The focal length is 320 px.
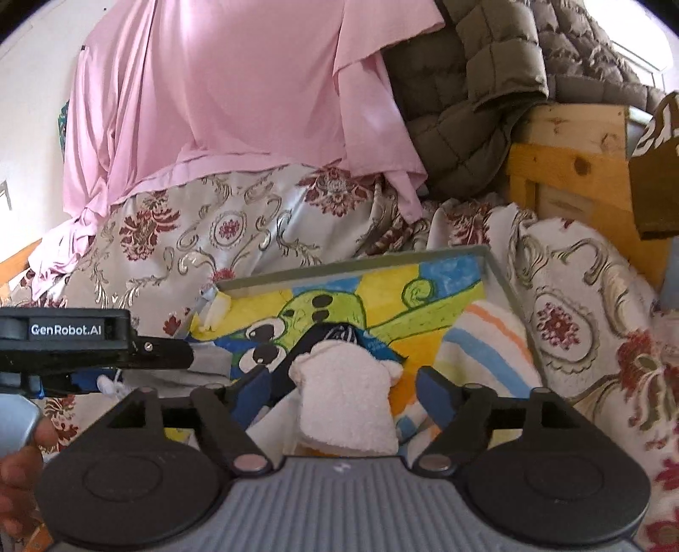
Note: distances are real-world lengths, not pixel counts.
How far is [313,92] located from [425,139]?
1.363 ft

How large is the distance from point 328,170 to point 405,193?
14.0 cm

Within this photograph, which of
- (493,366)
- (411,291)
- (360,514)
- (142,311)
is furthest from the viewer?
(142,311)

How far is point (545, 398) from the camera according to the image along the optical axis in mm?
75

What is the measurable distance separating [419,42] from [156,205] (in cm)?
59.0

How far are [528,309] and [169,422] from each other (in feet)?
0.850

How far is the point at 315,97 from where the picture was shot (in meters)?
0.718

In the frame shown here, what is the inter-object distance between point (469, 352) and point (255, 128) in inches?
31.47

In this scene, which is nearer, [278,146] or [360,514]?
[360,514]

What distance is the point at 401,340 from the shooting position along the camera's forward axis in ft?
0.930

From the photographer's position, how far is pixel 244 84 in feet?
2.257

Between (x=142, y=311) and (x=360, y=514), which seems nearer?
(x=360, y=514)

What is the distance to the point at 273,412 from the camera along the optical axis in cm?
18.9

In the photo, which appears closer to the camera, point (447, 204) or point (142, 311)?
point (142, 311)

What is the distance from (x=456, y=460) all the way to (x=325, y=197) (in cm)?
46.8

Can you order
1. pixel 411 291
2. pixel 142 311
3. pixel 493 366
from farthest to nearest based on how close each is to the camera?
pixel 142 311 → pixel 411 291 → pixel 493 366

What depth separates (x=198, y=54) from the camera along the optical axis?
24.76 inches

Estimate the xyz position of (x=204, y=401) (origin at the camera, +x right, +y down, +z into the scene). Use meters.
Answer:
(-0.039, 0.030, 0.079)

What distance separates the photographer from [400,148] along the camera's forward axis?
19.89 inches

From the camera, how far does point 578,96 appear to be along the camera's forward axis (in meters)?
0.315

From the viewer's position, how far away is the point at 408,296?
326 mm

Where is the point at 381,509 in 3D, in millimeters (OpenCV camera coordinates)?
(6, 36, 44)

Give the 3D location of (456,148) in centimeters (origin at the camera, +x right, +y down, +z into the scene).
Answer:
(18.9, -24.5, 46.5)
